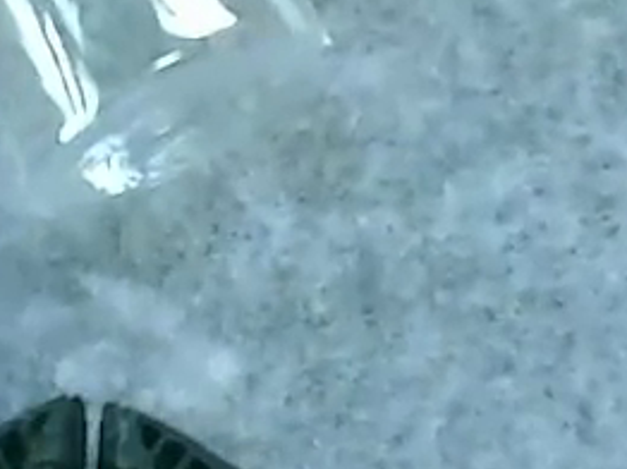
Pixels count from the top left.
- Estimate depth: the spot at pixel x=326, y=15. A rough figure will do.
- 6 inches
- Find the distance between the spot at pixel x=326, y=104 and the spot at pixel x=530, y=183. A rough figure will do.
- 1 inch
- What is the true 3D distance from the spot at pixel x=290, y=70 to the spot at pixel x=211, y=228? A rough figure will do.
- 1 inch
